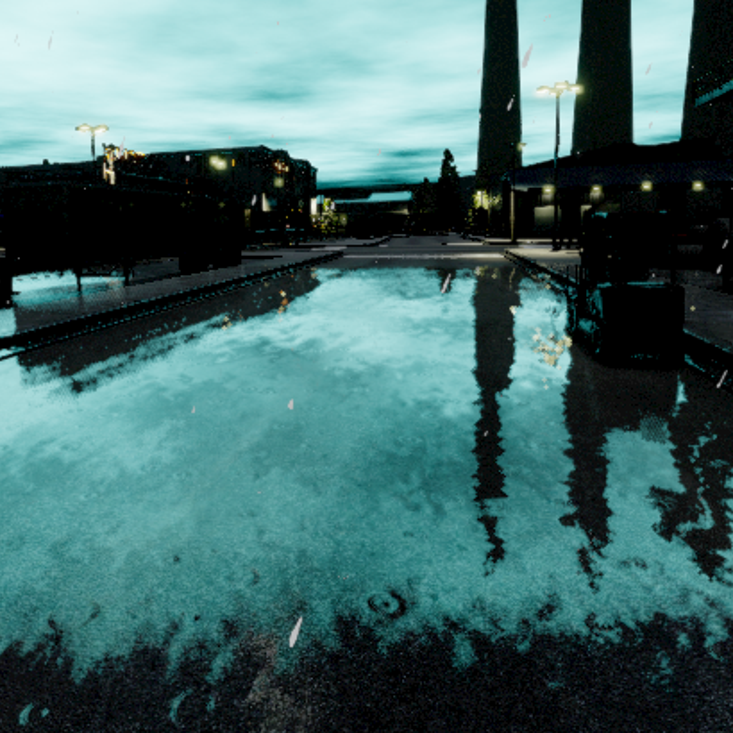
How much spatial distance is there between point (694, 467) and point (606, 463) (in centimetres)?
69

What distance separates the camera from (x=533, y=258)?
30.5 metres

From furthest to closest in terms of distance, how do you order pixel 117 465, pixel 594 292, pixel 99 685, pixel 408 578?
pixel 594 292, pixel 117 465, pixel 408 578, pixel 99 685

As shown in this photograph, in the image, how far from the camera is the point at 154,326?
12228 mm

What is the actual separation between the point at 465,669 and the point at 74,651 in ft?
6.37

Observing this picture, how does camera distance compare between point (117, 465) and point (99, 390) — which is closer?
point (117, 465)

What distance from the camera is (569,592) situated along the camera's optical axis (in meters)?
3.69

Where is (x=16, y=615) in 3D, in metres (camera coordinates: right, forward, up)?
(-1.96, 3.16, -1.38)

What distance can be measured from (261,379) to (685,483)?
4.95 meters

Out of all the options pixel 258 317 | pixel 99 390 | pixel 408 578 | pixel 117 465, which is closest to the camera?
pixel 408 578

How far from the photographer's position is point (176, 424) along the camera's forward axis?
6.18 m

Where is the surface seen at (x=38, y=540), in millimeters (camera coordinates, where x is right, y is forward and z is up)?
(-2286, 3882, -1201)

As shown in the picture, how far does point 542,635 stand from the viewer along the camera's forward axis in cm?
332

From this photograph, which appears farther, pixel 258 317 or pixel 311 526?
pixel 258 317

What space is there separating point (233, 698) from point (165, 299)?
45.6 feet

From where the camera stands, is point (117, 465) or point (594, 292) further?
point (594, 292)

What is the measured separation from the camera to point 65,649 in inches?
116

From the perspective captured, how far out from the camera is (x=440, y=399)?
726 centimetres

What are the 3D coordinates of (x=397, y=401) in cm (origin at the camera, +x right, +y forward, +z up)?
(32, 716, -38)

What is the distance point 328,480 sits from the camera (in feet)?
16.4

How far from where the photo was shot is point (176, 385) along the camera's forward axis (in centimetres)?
768

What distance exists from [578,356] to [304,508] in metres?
6.45

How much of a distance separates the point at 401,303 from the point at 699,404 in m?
9.33
